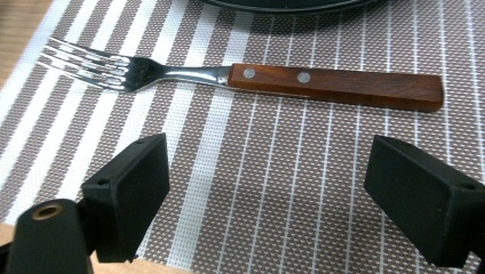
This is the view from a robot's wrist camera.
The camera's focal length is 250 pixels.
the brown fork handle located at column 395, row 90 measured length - 9.6 cm
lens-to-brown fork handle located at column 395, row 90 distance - 11.1 cm
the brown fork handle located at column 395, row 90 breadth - 1.5 cm
